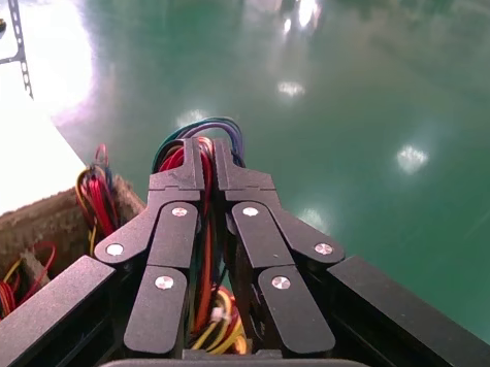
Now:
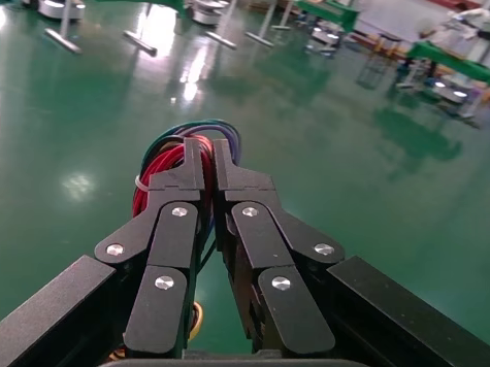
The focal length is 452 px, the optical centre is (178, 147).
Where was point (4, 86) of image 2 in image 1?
[119, 20]
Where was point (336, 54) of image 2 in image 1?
out of view
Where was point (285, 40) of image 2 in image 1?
out of view
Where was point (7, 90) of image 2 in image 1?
[122, 24]
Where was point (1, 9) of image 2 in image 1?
out of view
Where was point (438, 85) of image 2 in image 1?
out of view
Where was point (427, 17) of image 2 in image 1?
out of view
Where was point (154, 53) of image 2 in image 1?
out of view
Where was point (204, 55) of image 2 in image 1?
out of view
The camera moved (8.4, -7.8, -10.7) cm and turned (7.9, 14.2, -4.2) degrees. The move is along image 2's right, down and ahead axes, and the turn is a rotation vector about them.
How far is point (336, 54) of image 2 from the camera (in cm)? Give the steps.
In image 1: out of view, so can't triangulate
Depth by eye ≈ 711.1 cm
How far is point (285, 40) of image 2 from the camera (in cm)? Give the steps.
In image 1: out of view, so can't triangulate
Depth by eye ≈ 682.8 cm
